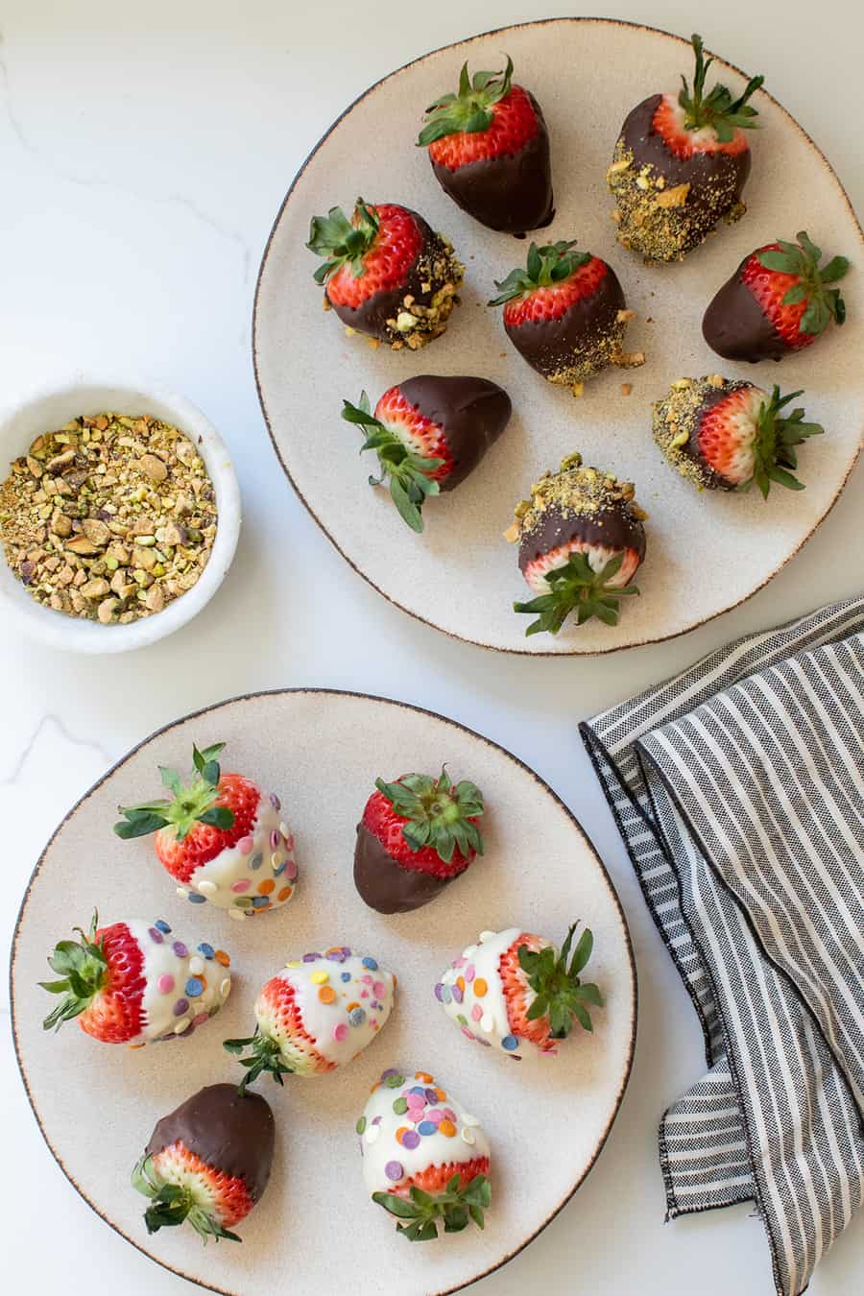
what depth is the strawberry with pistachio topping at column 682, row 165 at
61.4 centimetres
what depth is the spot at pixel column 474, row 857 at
63.8 centimetres
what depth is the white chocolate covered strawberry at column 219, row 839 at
61.8 centimetres
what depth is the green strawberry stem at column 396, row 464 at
62.4 centimetres
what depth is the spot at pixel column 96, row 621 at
64.2 centimetres
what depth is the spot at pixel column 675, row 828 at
65.3 centimetres
